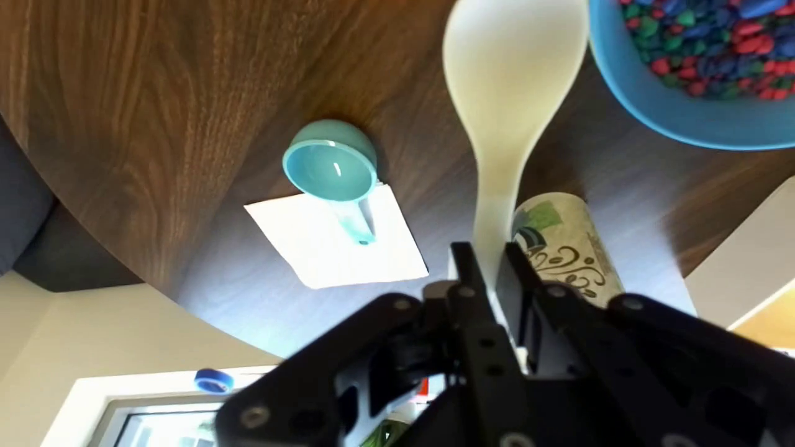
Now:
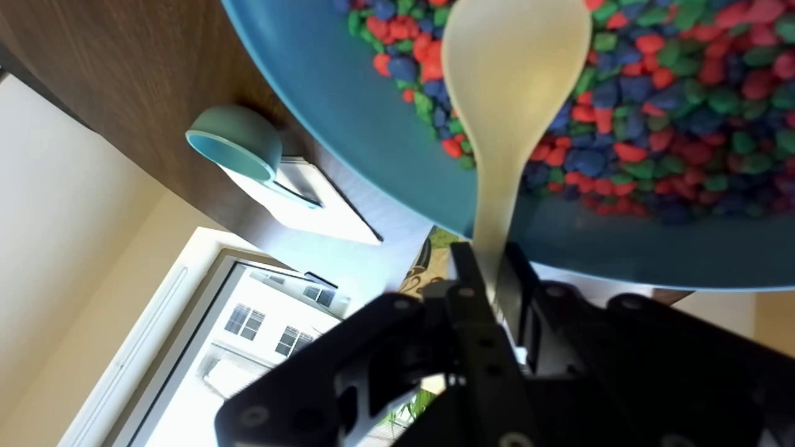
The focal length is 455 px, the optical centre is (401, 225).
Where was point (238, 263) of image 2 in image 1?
[133, 415]
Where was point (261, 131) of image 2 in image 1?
[367, 140]
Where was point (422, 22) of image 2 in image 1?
out of view
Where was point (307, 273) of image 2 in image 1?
hidden
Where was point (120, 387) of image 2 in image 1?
out of view
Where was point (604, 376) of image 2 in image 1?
on the gripper
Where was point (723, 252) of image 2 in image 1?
out of view
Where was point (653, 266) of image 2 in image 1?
out of view
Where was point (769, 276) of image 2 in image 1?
out of view
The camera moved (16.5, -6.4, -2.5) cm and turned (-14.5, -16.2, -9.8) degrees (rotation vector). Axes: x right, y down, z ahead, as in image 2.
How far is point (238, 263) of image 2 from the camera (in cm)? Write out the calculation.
In image 1: (133, 415)
Lens distortion: small
Corrected for the turn = (133, 415) rotated by (14.5, 16.2, 9.8) degrees = (280, 247)
Parallax in x = 280 − 238 = 42 px
Pixels from centre = 280 − 401 = -121 px
Depth = (focal length × move right − pixels from centre × move ahead) ÷ parallax = (455 × 16.5 − (-121) × (-2.5)) ÷ 42 = (7507.5 − 302.5) ÷ 42 = 7205 ÷ 42 = 171.5 cm
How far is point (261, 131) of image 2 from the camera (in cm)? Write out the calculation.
In image 1: (367, 140)
Lens distortion: small
Corrected for the turn = (367, 140) rotated by (14.5, 16.2, 9.8) degrees = (528, 14)
Parallax in x = 528 − 261 = 267 px
Pixels from centre = 528 − 401 = 127 px
Depth = (focal length × move right − pixels from centre × move ahead) ÷ parallax = (455 × 16.5 − 127 × (-2.5)) ÷ 267 = (7507.5 − (-317.5)) ÷ 267 = 7825 ÷ 267 = 29.3 cm
